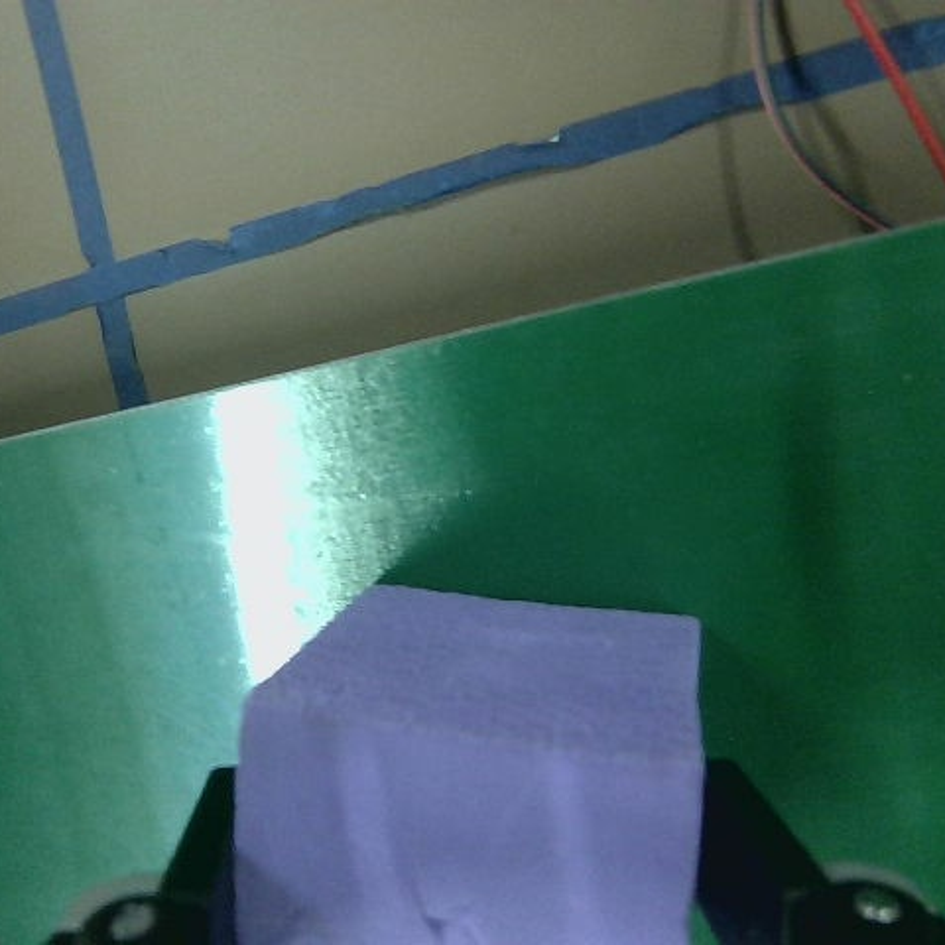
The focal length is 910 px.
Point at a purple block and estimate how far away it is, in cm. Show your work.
Pixel: (471, 768)
Edge pixels: (241, 765), (701, 765)
Apparent span = 701 − 241 = 460 px
True span ≈ 6.1 cm
Depth = focal length × true span ÷ apparent span = 910 × 6.1 ÷ 460 = 12.1 cm
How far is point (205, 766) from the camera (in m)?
0.189
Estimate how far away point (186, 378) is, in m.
0.256
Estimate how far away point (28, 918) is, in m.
0.209
